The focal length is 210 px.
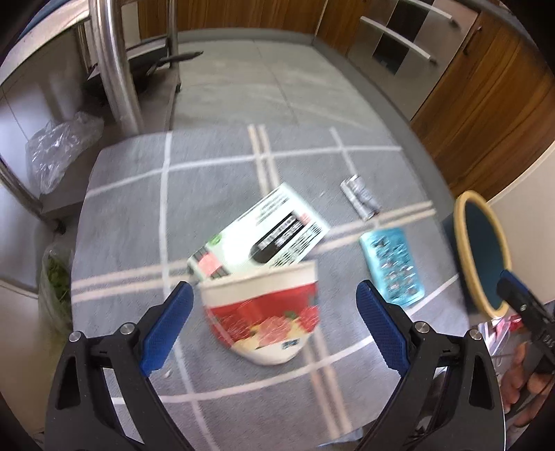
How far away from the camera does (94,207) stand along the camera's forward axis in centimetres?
19.0

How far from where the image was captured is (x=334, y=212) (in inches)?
9.71

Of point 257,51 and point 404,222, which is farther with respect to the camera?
point 257,51

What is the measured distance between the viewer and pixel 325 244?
228mm

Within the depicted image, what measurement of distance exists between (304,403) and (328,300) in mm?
110

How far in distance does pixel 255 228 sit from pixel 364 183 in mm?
171

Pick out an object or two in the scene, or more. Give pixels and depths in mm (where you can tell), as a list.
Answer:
- silver wrapper [363,198]: 250 mm
- grey checked table [215,396]: 142 mm
- oven [409,41]
- clear plastic bag [58,149]
- teal blister pack [392,265]: 220 mm

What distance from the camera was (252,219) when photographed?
0.203m

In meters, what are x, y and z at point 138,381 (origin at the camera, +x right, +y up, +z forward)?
(-0.039, -0.044, 0.039)

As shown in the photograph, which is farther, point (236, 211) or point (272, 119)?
point (272, 119)

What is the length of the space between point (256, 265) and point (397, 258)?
167 millimetres

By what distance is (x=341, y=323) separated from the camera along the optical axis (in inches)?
7.55

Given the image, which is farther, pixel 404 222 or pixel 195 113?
pixel 195 113

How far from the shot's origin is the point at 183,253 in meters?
0.194

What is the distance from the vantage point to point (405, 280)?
213 mm

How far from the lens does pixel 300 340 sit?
0.157m

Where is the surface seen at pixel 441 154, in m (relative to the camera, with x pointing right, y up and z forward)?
(0.575, 0.253, 0.537)

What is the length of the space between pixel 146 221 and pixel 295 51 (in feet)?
4.664
